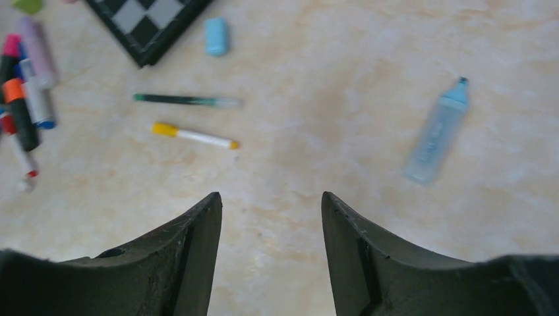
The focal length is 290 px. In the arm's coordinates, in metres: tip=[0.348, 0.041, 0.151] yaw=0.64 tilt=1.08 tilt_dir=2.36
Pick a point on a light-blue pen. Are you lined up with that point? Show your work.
Light-blue pen: at (445, 118)
Where the gripper would land if it went straight down: (312, 206)
Offset right in the picture ≈ 0.121 m
Offset up in the picture ≈ 0.073 m
Picture right, in the arm's axes = (cos(yaw), sin(yaw)) = (cos(0.64), sin(0.64)) = (0.802, 0.597)
Picture up, in the arm's axes = (-sin(yaw), cos(yaw)) = (-0.597, 0.802)
Move = offset right · picture right + offset up · picture up = 0.121 · (0.802, 0.597) + 0.073 · (-0.597, 0.802) = (0.053, 0.131) m
New position = tip + move = (0.348, 0.041) + (0.053, 0.131) = (0.401, 0.172) m
Distance to move = √(0.053² + 0.131²) = 0.141 m
Lined up (within 0.02 m)? 0.141 ≥ 0.02, so no
